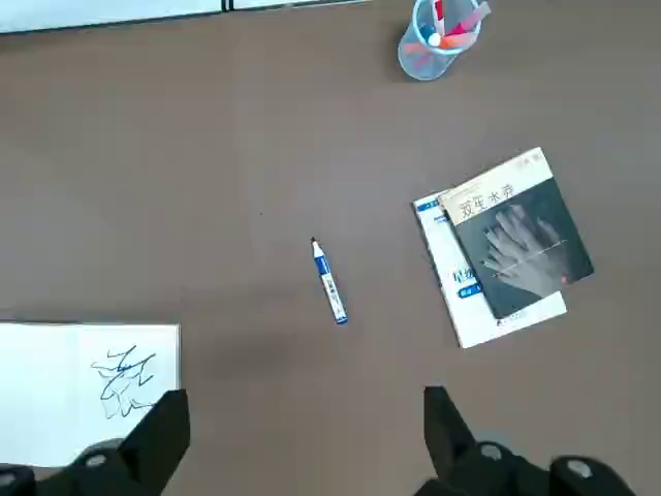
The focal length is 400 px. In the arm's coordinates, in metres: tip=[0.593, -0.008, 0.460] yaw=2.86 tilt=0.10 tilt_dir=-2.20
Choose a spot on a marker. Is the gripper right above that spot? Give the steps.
Marker: at (331, 281)
Spot straight below the gripper: (317, 280)
Gap right in the picture ≈ 0.021 m
Gap up in the picture ≈ 0.000 m
Picture right, in the arm's axes = (cos(yaw), sin(yaw)) = (cos(2.86), sin(2.86)) = (-0.961, 0.278)
Picture up, in the arm's axes = (-sin(yaw), cos(yaw)) = (-0.278, -0.961)
Move = gap right × picture right + gap up × picture up = 0.021 × (-0.961, 0.278) + 0.000 × (-0.278, -0.961) = (-0.020, 0.006) m
Target = tip + move = (0.593, -0.008) + (-0.020, 0.006) = (0.573, -0.002) m
Length of the move = √((-0.020)² + 0.006²) = 0.021 m
Lined up (within 0.02 m)? 0.021 ≥ 0.02, so no
